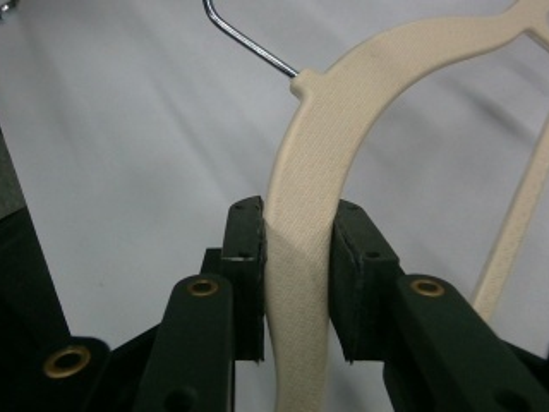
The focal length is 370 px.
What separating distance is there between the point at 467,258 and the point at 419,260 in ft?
0.05

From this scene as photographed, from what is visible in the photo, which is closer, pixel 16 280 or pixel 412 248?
pixel 412 248

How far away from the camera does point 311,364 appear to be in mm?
86

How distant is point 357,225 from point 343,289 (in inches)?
0.60

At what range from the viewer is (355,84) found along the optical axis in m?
0.08

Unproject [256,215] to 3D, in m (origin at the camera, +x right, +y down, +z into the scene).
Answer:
(-0.004, 0.002, 0.092)

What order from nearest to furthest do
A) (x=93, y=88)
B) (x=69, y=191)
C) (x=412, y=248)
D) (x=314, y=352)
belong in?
(x=314, y=352)
(x=412, y=248)
(x=69, y=191)
(x=93, y=88)

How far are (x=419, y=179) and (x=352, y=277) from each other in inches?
3.29

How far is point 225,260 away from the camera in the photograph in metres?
0.07

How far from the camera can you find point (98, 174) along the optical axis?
0.505 feet

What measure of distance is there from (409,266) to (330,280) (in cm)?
5.1

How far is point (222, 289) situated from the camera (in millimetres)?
68

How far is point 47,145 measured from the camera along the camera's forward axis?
0.16 meters

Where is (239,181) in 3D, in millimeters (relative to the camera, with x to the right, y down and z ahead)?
(-14, -10, 147)

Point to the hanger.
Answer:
(311, 258)

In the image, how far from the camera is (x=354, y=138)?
8.4 cm

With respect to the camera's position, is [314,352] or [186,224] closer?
[314,352]

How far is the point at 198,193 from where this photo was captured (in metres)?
0.15
